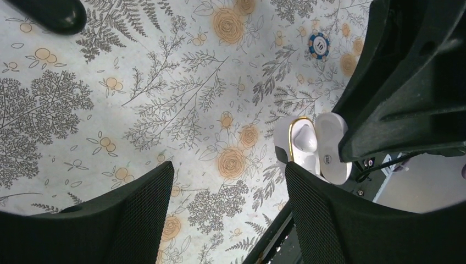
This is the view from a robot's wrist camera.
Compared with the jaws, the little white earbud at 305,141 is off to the right.
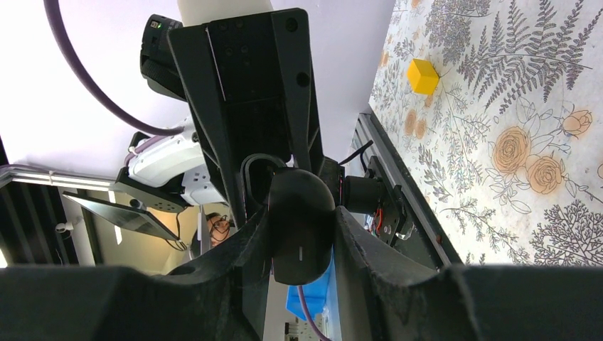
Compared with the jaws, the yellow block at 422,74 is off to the right.
